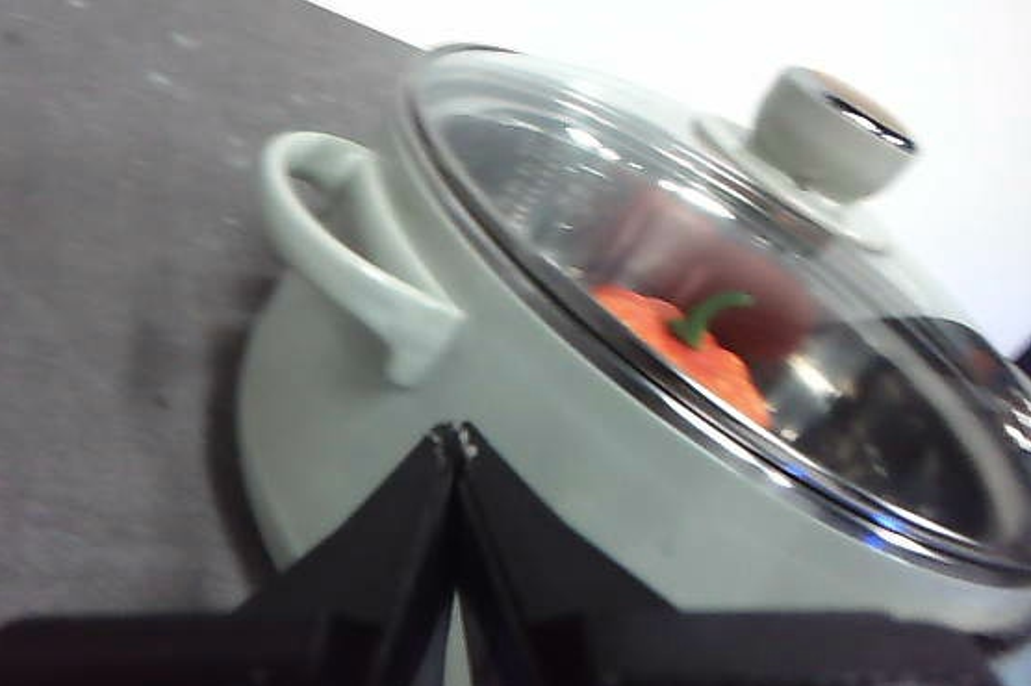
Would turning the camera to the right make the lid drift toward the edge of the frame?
no
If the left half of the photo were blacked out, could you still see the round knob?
yes
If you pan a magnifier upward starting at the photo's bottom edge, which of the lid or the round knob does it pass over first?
the lid
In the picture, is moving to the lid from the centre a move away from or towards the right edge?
towards
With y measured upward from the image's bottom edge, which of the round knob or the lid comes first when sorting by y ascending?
the lid
